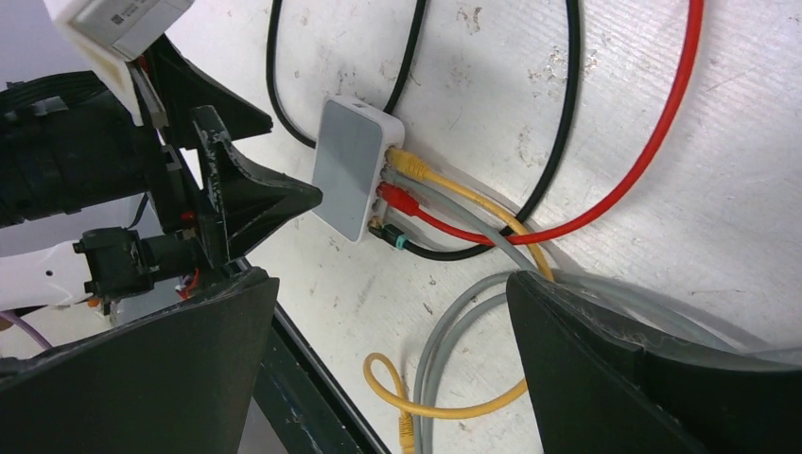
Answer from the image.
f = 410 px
Is the yellow plug located at <402, 160> on the gripper's line, within 40 mm? Answer yes or no. -> no
How much space is there between your fingertips and the red plug located at <393, 194>, in millimeters? -> 157 mm
How far away does the yellow plug located at <402, 160> sit from the point where this was shot, in millimeters? -> 287 mm
